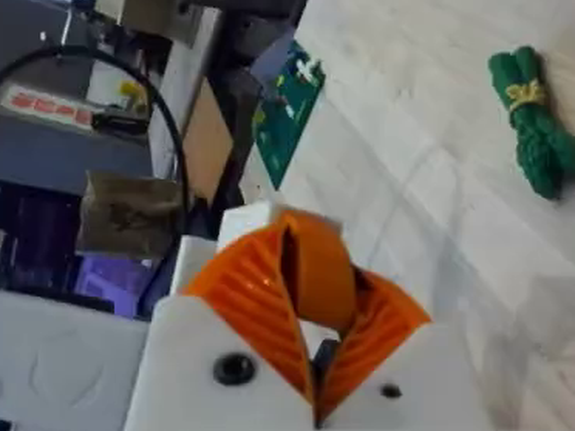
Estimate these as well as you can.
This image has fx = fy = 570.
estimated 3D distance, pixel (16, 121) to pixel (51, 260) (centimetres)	142
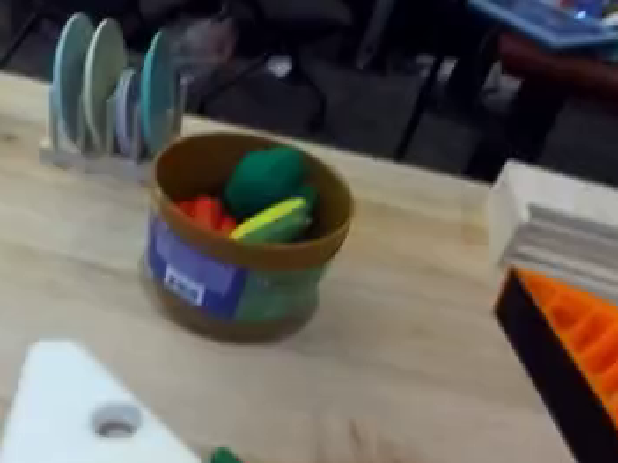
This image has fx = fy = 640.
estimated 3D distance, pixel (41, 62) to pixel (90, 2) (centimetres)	81
